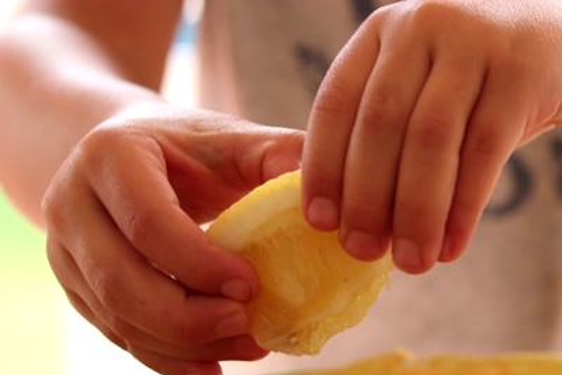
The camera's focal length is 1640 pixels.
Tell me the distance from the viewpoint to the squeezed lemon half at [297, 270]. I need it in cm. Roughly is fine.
Around 44 centimeters.

